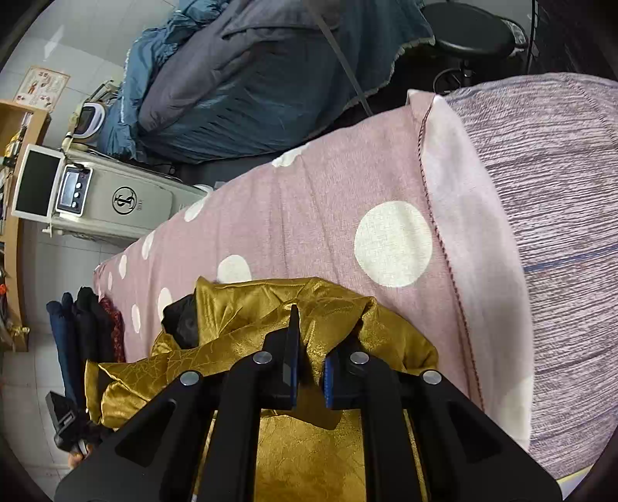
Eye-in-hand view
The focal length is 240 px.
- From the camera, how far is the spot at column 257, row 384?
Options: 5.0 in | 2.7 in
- 2.7 in
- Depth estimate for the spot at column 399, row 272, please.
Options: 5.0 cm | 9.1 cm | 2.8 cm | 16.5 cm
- 16.5 cm
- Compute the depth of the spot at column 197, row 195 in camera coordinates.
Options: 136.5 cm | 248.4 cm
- 136.5 cm
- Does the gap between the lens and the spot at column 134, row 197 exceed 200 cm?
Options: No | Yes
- No
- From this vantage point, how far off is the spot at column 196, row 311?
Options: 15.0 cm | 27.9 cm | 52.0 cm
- 27.9 cm
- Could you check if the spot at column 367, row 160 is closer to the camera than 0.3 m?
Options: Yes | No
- Yes
